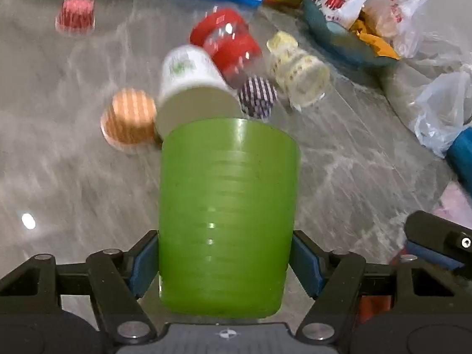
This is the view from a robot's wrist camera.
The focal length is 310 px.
A vertical line sweeps across the photo from right to left. Which does it reach last, the red dotted liner at <75, 11> or the green cup at <227, 212>? the red dotted liner
Is it accurate to tell a viewer of this photo that the dark dotted liner at <259, 96> sits on the right side of the red dotted liner at <75, 11>? yes
If this scene were split into depth-ordered layers for compositing, would the layer for the white paper cup at <194, 90> sit above the layer for the green cup at <227, 212>? no
